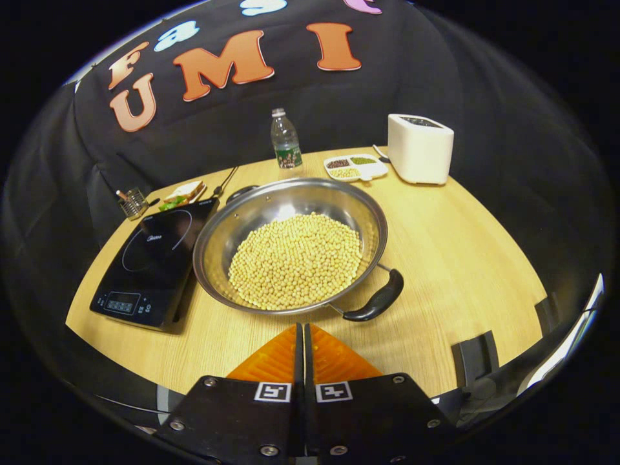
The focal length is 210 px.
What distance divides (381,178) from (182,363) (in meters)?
0.551

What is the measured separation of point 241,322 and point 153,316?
127 millimetres

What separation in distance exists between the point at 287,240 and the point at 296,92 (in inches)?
24.13

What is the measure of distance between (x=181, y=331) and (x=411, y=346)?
11.58 inches

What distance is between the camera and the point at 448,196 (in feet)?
1.209

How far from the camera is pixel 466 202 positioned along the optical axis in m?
0.345

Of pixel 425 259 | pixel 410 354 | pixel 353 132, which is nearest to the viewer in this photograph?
pixel 410 354

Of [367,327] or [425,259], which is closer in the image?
[367,327]

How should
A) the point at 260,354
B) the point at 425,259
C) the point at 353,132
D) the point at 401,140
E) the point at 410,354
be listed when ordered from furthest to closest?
the point at 353,132, the point at 401,140, the point at 425,259, the point at 410,354, the point at 260,354

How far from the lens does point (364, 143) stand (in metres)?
0.706

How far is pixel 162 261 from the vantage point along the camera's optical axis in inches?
10.89

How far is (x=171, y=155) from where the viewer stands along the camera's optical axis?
2.208 ft

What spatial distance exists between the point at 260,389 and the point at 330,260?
21.9 centimetres

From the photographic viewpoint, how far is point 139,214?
1.704 feet

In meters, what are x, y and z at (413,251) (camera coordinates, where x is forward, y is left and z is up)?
(0.277, -0.153, -0.031)

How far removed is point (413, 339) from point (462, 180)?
2.735 ft

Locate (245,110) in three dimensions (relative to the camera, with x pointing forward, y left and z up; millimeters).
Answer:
(586, 220, 491)

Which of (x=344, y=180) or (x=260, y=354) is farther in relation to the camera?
(x=344, y=180)

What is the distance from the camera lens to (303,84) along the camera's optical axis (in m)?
0.536

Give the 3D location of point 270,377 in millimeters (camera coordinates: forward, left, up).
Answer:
(75, 18, -79)

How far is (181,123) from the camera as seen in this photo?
0.577 m

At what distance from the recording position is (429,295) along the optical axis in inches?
8.55

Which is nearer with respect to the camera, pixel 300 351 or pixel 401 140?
pixel 300 351
